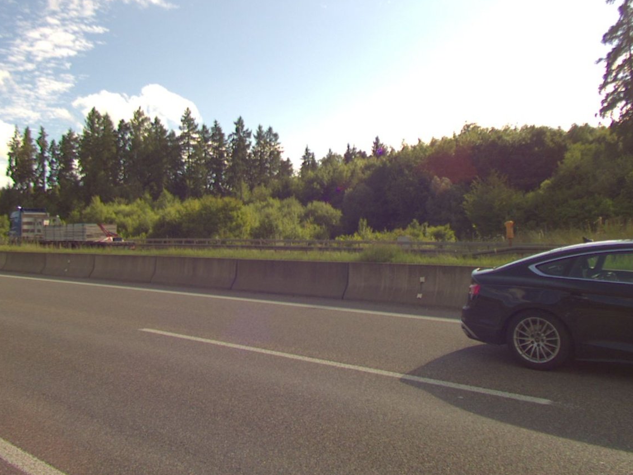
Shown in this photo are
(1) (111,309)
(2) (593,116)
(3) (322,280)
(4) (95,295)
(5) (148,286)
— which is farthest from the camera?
(2) (593,116)

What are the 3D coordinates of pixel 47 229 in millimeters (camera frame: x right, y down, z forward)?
(-23561, -668, 47473)

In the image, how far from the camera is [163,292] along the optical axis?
14289 mm

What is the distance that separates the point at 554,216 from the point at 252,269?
31.9 m

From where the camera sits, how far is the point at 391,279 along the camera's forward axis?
11616 millimetres

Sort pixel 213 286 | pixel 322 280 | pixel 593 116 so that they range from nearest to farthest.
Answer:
pixel 322 280, pixel 213 286, pixel 593 116

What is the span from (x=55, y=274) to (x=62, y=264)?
0.46 m

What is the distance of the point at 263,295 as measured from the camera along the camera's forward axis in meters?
13.4

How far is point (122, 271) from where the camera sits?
17606mm

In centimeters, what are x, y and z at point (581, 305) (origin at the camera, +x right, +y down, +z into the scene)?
(265, 67, 579)

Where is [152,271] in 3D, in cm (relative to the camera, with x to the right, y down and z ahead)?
(-495, 99, 1658)

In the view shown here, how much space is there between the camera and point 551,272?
22.7 ft

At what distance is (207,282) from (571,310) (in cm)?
1073

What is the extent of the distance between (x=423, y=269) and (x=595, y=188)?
34.9m

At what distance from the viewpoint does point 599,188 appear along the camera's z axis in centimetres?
4043

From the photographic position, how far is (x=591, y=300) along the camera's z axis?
227 inches

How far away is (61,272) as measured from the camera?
19.8 m

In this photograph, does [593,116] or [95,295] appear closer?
[95,295]

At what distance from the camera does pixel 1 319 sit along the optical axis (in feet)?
31.9

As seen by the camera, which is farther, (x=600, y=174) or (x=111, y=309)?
(x=600, y=174)

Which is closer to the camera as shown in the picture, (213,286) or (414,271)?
(414,271)

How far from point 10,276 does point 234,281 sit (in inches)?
449

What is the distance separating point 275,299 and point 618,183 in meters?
37.0
